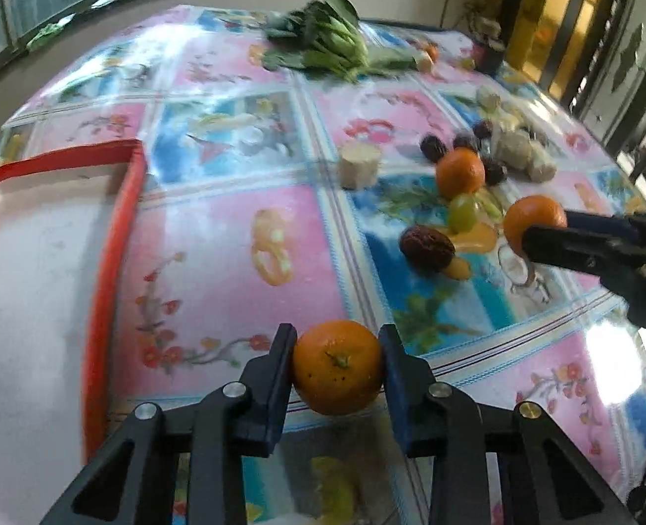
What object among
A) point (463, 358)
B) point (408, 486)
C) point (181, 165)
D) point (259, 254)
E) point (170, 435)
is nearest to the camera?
point (170, 435)

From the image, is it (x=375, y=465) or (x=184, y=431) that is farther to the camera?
(x=375, y=465)

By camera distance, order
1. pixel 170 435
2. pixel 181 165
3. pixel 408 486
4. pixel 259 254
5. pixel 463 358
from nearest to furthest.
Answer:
pixel 170 435, pixel 408 486, pixel 463 358, pixel 259 254, pixel 181 165

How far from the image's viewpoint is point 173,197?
0.577ft

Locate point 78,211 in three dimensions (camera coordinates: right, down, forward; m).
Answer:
(-0.170, -0.034, 0.159)

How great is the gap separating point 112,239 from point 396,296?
145 mm

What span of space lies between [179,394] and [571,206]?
0.995 feet

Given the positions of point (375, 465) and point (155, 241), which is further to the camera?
point (155, 241)

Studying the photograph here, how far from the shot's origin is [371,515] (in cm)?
9.1

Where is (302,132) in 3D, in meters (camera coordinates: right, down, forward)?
(-0.016, -0.097, 0.215)

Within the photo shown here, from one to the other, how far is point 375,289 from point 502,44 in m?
0.439

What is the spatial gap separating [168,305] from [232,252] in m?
0.044

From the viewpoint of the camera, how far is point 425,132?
226 millimetres

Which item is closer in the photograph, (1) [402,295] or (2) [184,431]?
(2) [184,431]

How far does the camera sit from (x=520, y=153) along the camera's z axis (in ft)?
0.629

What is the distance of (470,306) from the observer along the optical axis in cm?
14.5

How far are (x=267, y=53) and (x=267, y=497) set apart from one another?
397 mm

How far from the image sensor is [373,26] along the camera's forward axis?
0.399m

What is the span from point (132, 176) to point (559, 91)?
1.694m

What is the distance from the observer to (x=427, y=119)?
23.8 cm

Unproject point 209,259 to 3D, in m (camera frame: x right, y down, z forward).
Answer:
(-0.060, -0.001, 0.153)

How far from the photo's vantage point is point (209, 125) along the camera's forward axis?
0.219 m

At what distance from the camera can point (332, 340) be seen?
0.093 metres
